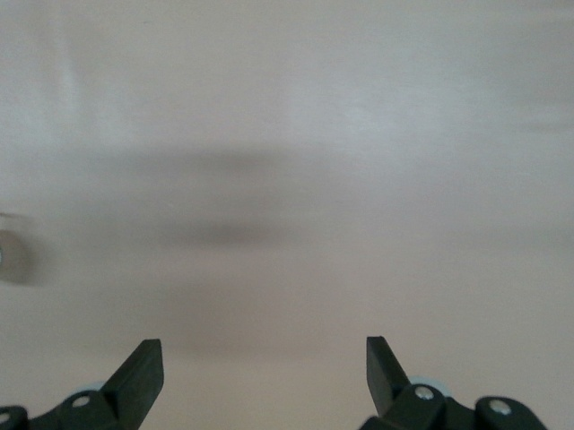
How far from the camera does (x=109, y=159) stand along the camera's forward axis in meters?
0.487

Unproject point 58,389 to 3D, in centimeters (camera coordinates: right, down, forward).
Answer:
(-39.4, 29.6, 58.8)

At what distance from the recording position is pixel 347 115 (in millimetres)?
455

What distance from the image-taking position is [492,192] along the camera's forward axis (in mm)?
468

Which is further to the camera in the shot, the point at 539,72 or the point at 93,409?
the point at 539,72

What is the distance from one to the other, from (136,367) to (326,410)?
1.735ft

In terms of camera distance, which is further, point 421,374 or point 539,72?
point 421,374

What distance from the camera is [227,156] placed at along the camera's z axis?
0.477m

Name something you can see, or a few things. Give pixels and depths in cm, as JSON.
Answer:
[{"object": "table", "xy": [265, 358], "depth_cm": 55.0}]

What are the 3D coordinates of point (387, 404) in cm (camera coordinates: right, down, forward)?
(3.4, 6.5, 11.8)

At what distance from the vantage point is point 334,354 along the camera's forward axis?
54.1 centimetres

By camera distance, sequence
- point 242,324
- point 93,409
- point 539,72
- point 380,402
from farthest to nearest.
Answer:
point 242,324, point 539,72, point 380,402, point 93,409

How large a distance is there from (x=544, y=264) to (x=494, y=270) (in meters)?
0.069

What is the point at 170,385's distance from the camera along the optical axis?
571 mm

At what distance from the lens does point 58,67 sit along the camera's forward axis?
0.461 metres

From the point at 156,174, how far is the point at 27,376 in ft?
1.415

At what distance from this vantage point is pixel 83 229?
1.691 ft

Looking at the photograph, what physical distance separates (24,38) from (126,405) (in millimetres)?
539
